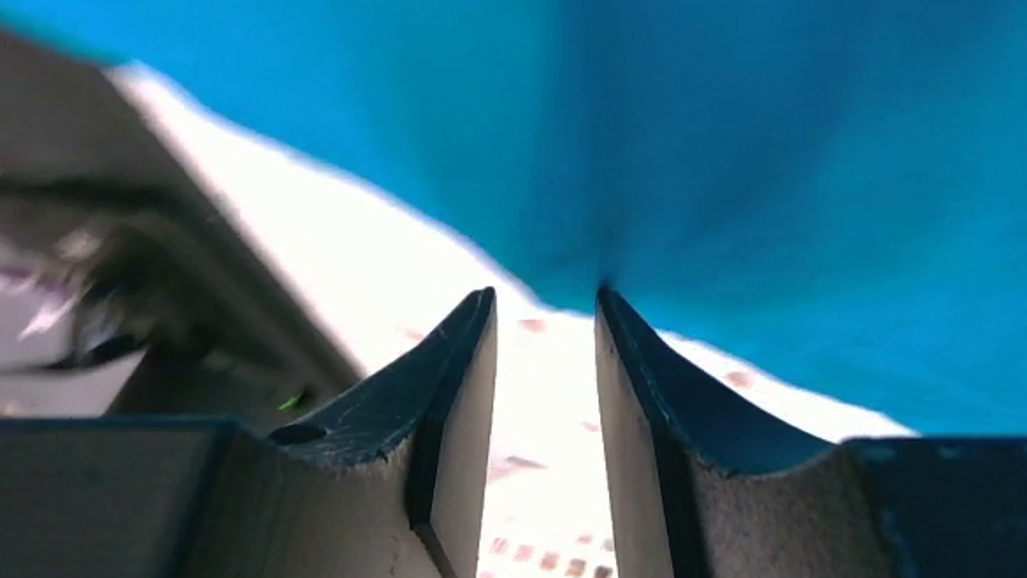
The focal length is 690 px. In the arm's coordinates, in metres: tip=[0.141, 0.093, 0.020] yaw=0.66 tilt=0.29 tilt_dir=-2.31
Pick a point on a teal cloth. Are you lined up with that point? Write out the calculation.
Teal cloth: at (736, 53)
Going straight down, the gripper lands at: (557, 261)
Gap right in the image: about 0.026 m
Gap up in the image: about 0.065 m
Image right, in the arm's axes = (cos(yaw), sin(yaw)) = (cos(0.66), sin(0.66)) = (0.790, 0.613)
Image up, in the arm's axes = (-sin(yaw), cos(yaw)) = (-0.613, 0.790)
Move = gap right * image right + gap up * image up = 0.026 * (0.790, 0.613) + 0.065 * (-0.613, 0.790) = (-0.019, 0.067) m
Target = tip + move = (0.141, 0.093) + (-0.019, 0.067) = (0.122, 0.160) m
Distance to move = sqrt((-0.019)^2 + 0.067^2) = 0.070 m
Lined up (within 0.02 m)? 0.070 >= 0.02, so no
